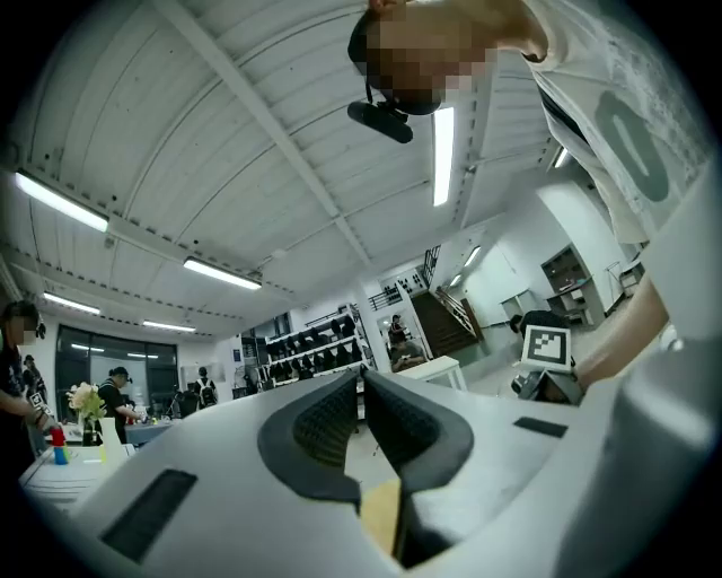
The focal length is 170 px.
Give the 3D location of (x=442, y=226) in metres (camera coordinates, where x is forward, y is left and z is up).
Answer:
(3.311, -1.784, 1.347)

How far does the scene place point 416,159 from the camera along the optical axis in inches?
68.56

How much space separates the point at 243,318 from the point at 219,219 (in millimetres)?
3488

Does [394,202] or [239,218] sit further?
[394,202]

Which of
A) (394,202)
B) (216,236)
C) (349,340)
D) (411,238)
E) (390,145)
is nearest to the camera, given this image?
(390,145)

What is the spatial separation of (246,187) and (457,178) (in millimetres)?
2864

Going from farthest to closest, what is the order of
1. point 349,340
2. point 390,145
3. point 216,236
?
point 349,340, point 216,236, point 390,145

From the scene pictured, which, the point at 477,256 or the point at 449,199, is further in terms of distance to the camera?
the point at 477,256

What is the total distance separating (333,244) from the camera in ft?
9.311

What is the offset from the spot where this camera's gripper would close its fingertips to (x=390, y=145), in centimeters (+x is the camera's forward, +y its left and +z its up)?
(139.7, -33.4, 162.0)

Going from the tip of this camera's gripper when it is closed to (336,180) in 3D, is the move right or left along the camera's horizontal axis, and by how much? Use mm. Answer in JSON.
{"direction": "left", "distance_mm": 269}

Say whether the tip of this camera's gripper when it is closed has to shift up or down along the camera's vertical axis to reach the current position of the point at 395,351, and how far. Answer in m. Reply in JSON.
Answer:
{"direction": "down", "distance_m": 1.119}

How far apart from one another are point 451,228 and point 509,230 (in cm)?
151.8

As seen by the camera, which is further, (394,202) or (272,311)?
(272,311)

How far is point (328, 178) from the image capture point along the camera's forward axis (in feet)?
5.624

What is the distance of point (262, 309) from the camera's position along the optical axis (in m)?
4.161

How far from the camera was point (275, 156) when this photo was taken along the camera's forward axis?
1.285 meters

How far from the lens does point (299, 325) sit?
6025mm

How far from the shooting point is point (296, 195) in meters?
1.776

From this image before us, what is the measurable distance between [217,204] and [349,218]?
1.717m

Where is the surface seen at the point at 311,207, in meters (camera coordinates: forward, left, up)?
(2.006, 0.604, 1.047)

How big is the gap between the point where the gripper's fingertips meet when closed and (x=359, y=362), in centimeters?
279.8

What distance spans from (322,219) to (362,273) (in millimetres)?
1645

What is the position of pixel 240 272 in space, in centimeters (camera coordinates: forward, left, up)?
(263.8, 208.2, 29.2)

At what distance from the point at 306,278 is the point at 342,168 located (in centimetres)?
241.2

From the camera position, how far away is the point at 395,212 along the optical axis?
8.408ft

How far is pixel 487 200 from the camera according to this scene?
2.735 metres
